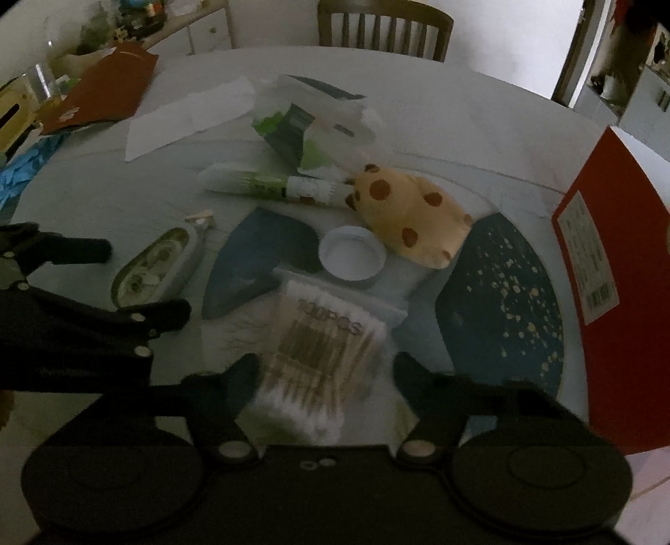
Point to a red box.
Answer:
(607, 273)

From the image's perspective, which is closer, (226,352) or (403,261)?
(226,352)

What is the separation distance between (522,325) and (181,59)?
0.653 m

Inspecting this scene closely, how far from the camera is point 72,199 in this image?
24.0cm

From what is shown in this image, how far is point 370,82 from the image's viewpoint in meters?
0.329

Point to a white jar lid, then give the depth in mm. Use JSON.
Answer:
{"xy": [352, 254], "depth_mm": 185}

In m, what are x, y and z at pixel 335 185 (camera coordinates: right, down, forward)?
(0.004, -0.070, 0.209)

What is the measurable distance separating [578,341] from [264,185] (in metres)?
0.256

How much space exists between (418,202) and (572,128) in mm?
413

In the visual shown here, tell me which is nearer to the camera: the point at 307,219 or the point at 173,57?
the point at 307,219

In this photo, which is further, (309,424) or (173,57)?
(173,57)

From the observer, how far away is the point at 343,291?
17.4 cm

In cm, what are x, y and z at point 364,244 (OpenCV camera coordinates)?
(2.2, -2.5, 18.8)

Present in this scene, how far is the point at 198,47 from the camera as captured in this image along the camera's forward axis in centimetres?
68.1

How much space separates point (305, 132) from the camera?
0.197 metres

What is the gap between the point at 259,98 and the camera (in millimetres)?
210

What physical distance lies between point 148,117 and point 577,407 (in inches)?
20.37

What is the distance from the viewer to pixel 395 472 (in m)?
0.050

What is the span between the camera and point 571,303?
18.3 centimetres
